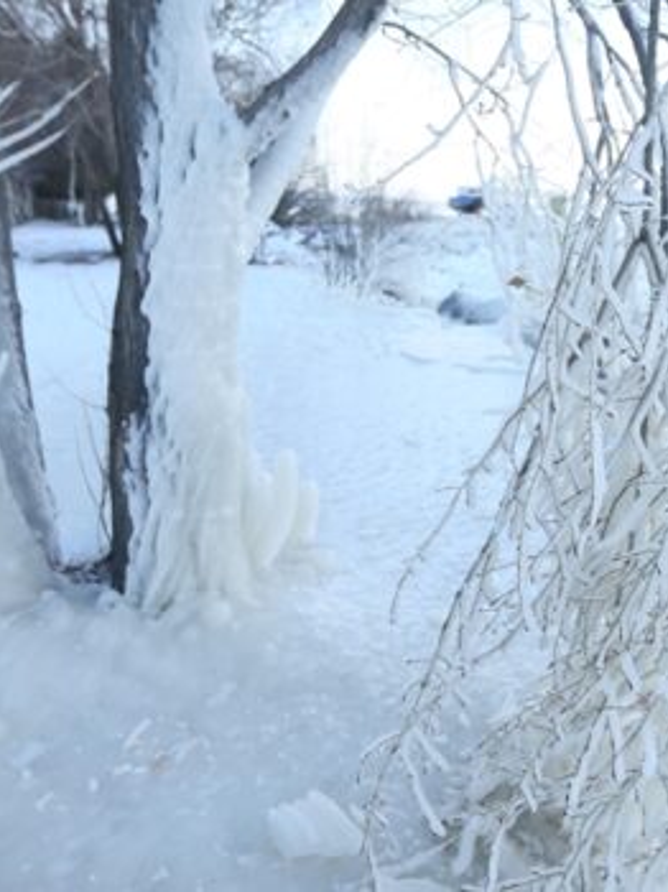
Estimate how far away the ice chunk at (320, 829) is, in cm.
205.1
